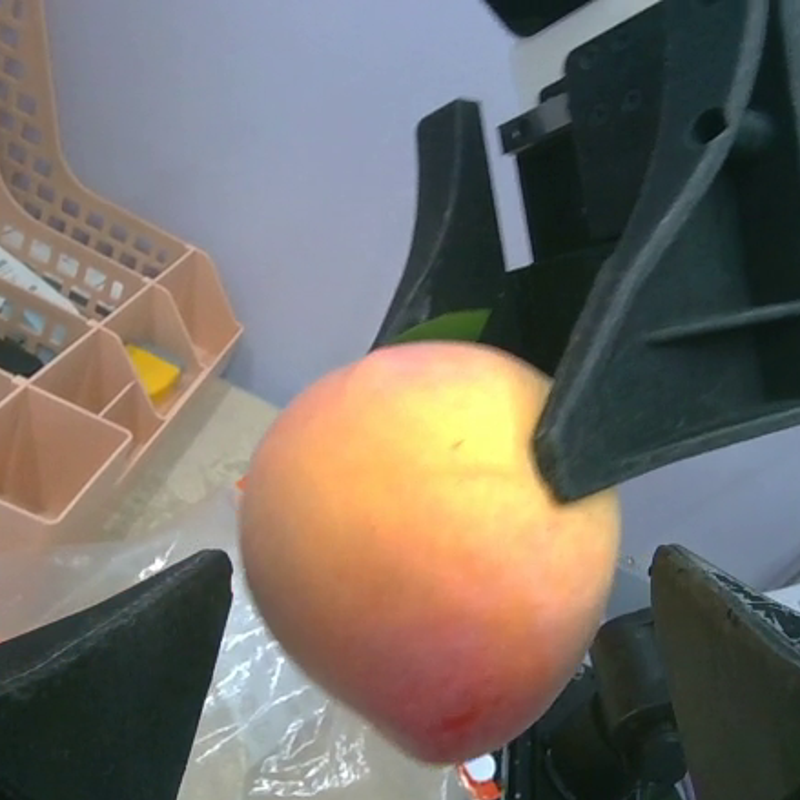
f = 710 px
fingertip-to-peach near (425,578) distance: 1.5 in
